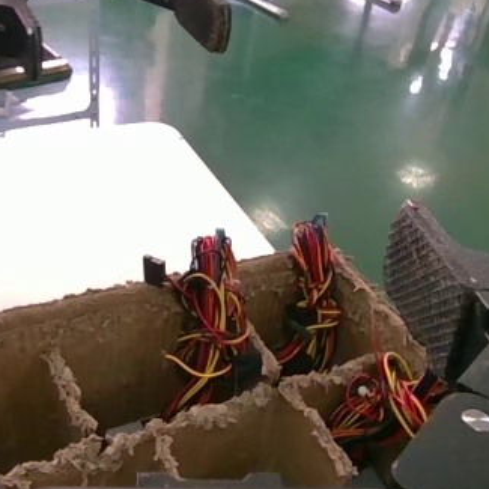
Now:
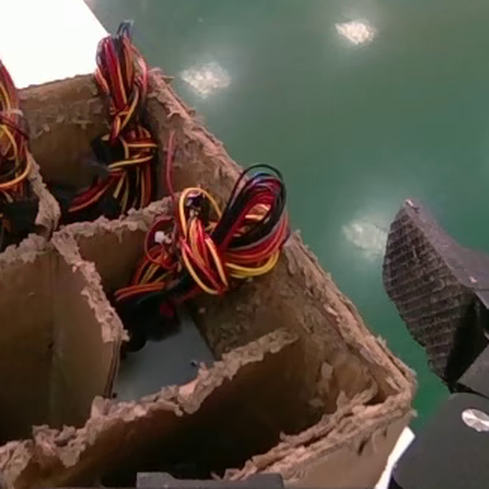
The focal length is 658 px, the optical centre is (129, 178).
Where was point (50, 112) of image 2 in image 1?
[256, 281]
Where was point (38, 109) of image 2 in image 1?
[247, 278]
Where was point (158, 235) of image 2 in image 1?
[361, 389]
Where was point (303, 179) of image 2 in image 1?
hidden
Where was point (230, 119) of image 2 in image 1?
hidden
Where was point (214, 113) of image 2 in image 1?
hidden
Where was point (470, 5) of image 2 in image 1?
out of view
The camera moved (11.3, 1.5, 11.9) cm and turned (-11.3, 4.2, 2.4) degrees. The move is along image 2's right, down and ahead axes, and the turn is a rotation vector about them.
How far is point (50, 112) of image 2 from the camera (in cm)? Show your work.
In image 1: (256, 281)
Lens distortion: small
Corrected for the turn = (256, 281) rotated by (11.3, -4.2, -2.4) degrees = (207, 146)
Parallax in x = 207 - 50 = 157 px
Pixels from centre = 207 - 129 = 78 px
Depth = (focal length * move right - pixels from centre * move ahead) / parallax = (658 * 11.3 - 78 * 11.9) / 157 = (7435.4 - 928.2) / 157 = 6507.2 / 157 = 41.4 cm
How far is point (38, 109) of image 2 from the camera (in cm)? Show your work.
In image 1: (247, 278)
Lens distortion: small
Corrected for the turn = (247, 278) rotated by (11.3, -4.2, -2.4) degrees = (198, 143)
Parallax in x = 198 - 38 = 160 px
Pixels from centre = 198 - 129 = 69 px
Depth = (focal length * move right - pixels from centre * move ahead) / parallax = (658 * 11.3 - 69 * 11.9) / 160 = (7435.4 - 821.1) / 160 = 6614.3 / 160 = 41.3 cm
